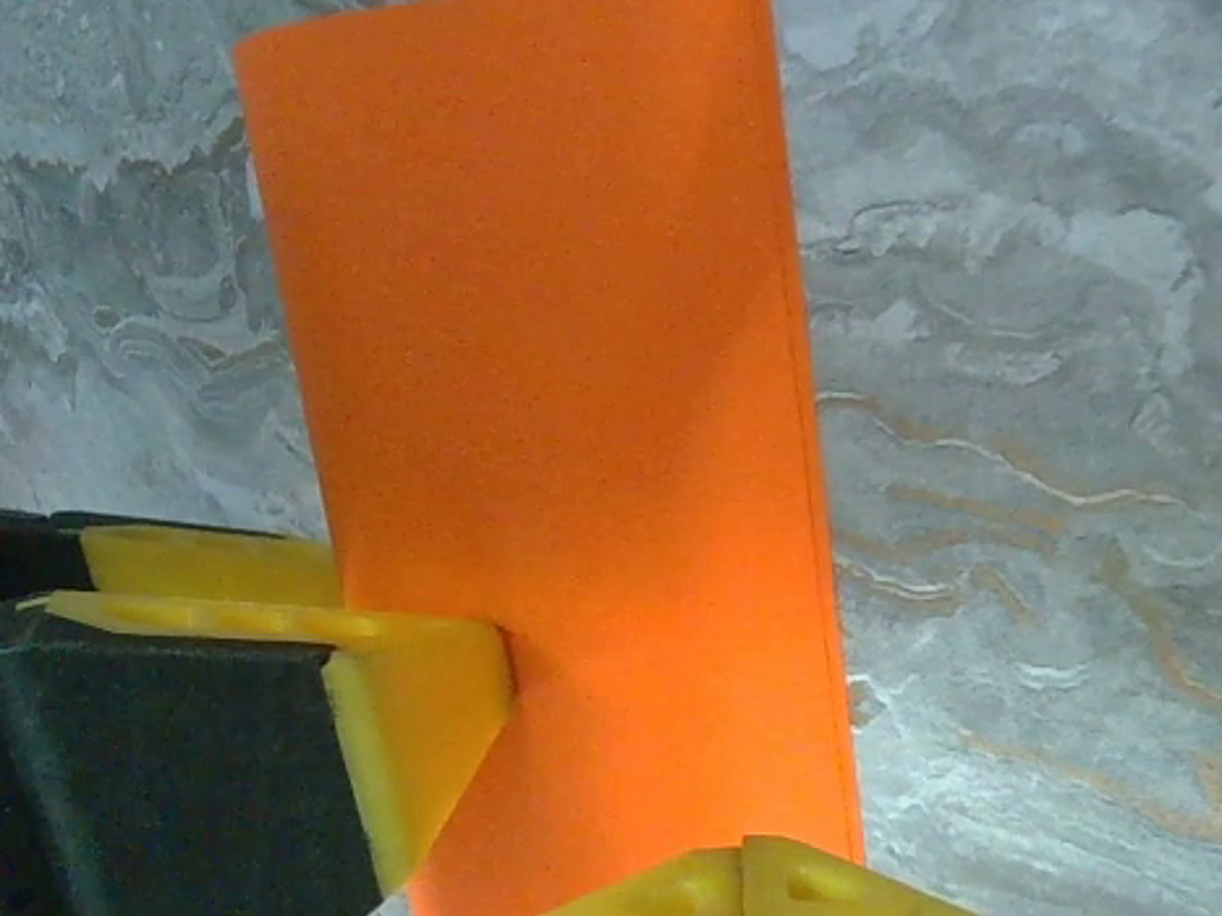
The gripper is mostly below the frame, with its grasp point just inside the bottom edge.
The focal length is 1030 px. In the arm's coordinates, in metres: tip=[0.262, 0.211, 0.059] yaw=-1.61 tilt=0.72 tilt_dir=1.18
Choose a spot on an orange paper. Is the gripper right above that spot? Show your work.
Orange paper: at (527, 181)
Spot straight below the gripper: (972, 729)
Offset right in the image ≈ -0.071 m
Offset up in the image ≈ 0.070 m
Image right, in the arm's axes = (cos(yaw), sin(yaw)) = (cos(-1.61), sin(-1.61)) = (-0.039, -0.999)
Image up, in the arm's axes = (-sin(yaw), cos(yaw)) = (0.999, -0.039)
Move = offset right × image right + offset up × image up = -0.071 × (-0.039, -0.999) + 0.070 × (0.999, -0.039) = (0.073, 0.068) m
New position = tip + move = (0.262, 0.211) + (0.073, 0.068) = (0.335, 0.279) m
Distance to move = √(0.073² + 0.068²) = 0.100 m
Lined up (within 0.02 m)? 0.100 ≥ 0.02, so no
